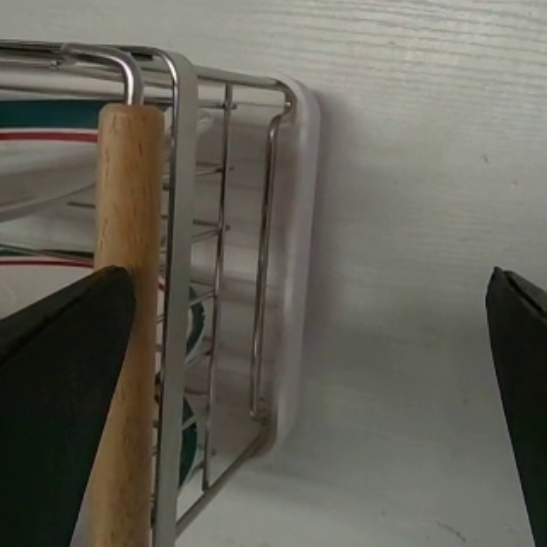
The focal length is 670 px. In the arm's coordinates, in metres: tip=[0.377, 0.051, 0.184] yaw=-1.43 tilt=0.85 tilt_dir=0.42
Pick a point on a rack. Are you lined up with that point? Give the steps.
Rack: at (240, 180)
Going straight down, the gripper lands at: (432, 218)
Offset right in the image ≈ -0.092 m
Offset up in the image ≈ 0.016 m
Image right, in the arm's axes = (cos(yaw), sin(yaw)) = (cos(-1.43), sin(-1.43)) = (0.140, -0.990)
Image up, in the arm's axes = (-sin(yaw), cos(yaw)) = (0.990, 0.140)
Move = offset right · image right + offset up · image up = -0.092 · (0.140, -0.990) + 0.016 · (0.990, 0.140) = (0.003, 0.093) m
Target = tip + move = (0.377, 0.051) + (0.003, 0.093) = (0.380, 0.144) m
Distance to move = √(0.003² + 0.093²) = 0.093 m
Lined up (within 0.02 m)? 0.093 ≥ 0.02, so no
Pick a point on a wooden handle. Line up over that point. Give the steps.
Wooden handle: at (129, 130)
Going straight down, the gripper lands at: (432, 218)
Offset right in the image ≈ -0.039 m
Offset up in the image ≈ 0.034 m
Image right, in the arm's axes = (cos(yaw), sin(yaw)) = (cos(-1.43), sin(-1.43)) = (0.140, -0.990)
Image up, in the arm's axes = (-sin(yaw), cos(yaw)) = (0.990, 0.140)
Move = offset right · image right + offset up · image up = -0.039 · (0.140, -0.990) + 0.034 · (0.990, 0.140) = (0.028, 0.043) m
Target = tip + move = (0.377, 0.051) + (0.028, 0.043) = (0.405, 0.094) m
Distance to move = √(0.028² + 0.043²) = 0.051 m
Lined up to begin with (within 0.02 m)? 0.051 ≥ 0.02, so no
